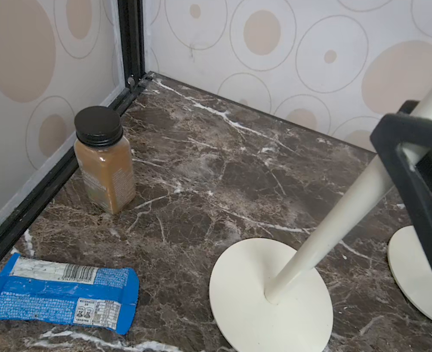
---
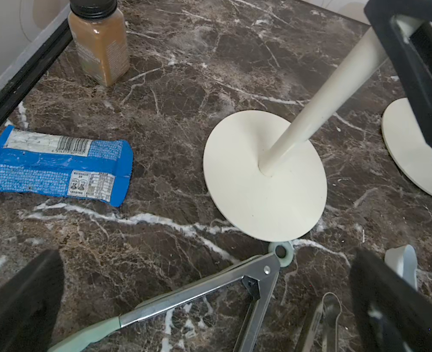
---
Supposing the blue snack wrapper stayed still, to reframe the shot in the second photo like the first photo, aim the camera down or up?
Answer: up
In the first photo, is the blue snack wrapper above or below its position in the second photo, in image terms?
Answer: below
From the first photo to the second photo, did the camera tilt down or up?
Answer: down
